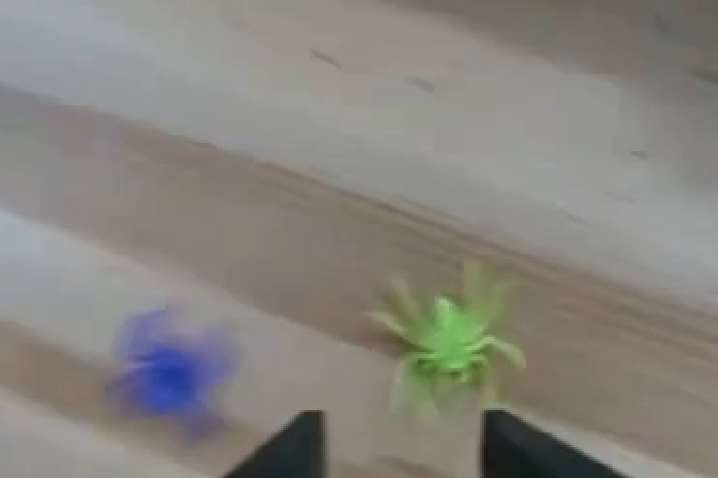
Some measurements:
Prompt: Suppose someone rolled the purple spider located at <179, 366> directly at the green spider located at <446, 331>. Would it head toward the right or left of the photo?
A) left
B) right
Response: B)

Prompt: From the camera's view, is it untrue that the purple spider located at <179, 366> is not to the left of the green spider located at <446, 331>?
A) no
B) yes
Response: B)

